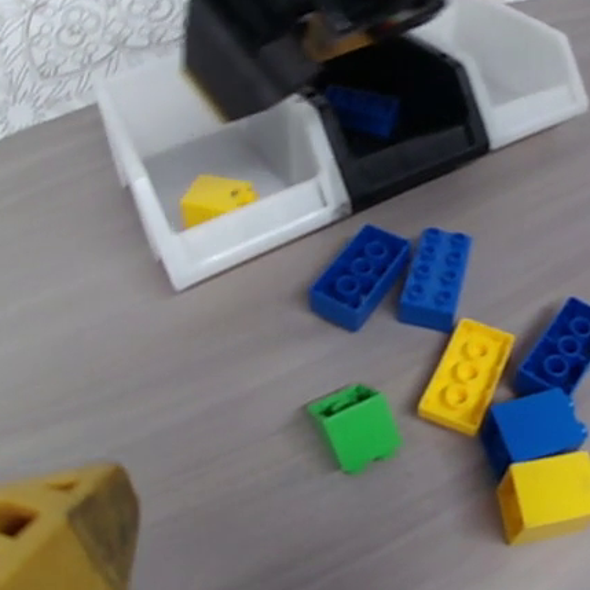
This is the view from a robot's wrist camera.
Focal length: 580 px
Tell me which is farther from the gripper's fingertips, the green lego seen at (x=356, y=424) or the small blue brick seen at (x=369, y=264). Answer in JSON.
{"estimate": "small blue brick"}
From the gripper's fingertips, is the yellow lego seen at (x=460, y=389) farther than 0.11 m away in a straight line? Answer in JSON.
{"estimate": true}
